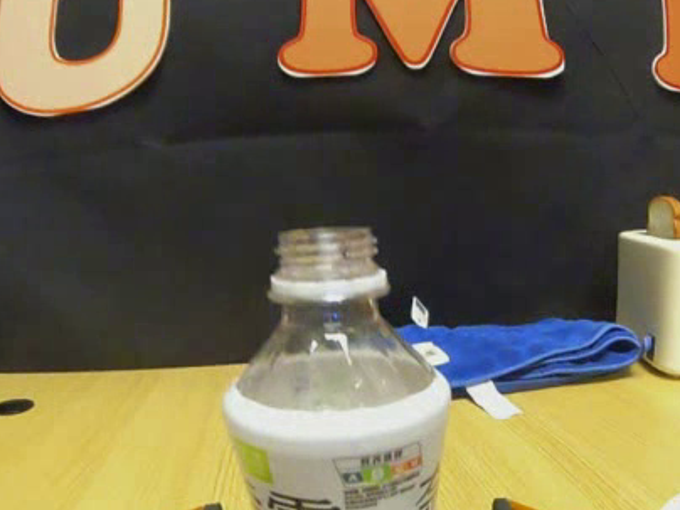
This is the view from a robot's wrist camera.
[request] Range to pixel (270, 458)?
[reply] 11.2 centimetres
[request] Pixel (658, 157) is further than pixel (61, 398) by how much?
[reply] 8.7 centimetres
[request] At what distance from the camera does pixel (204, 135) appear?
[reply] 59.2 centimetres
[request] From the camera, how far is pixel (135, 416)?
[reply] 48.4 centimetres
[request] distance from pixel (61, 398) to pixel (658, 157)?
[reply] 81.7 centimetres
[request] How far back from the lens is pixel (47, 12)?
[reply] 57.5 centimetres
